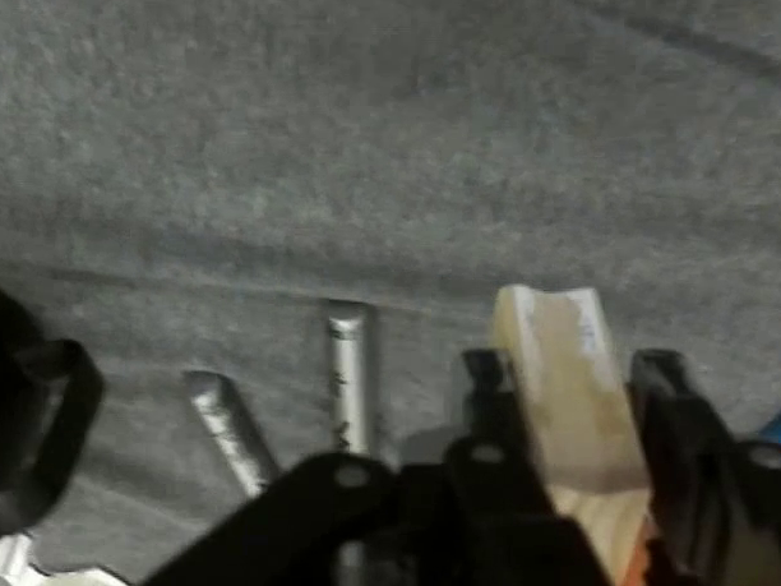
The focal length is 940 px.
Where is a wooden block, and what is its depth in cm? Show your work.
Location: (549, 327)
Edge pixels: (537, 291), (628, 573)
Size in pixels = sqrt((628 - 537)^2 + (573 - 291)^2) = 296 px
Physical size: about 5.1 cm
Depth = focal length * physical size / size in pixels = 940 * 5.1 / 296 = 16.2 cm
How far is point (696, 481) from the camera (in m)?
0.138
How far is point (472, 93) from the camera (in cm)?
26.1
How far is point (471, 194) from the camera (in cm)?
28.1
